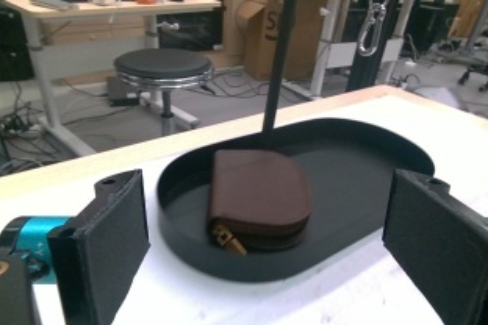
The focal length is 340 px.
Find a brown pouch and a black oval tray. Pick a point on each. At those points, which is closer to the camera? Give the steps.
Brown pouch: at (260, 205), depth ≈ 27.6 cm
Black oval tray: at (348, 152), depth ≈ 41.7 cm
Comparison: 27.6 < 41.7
Answer: brown pouch
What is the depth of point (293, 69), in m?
2.482
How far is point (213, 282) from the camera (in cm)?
24.3
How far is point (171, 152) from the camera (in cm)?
41.8
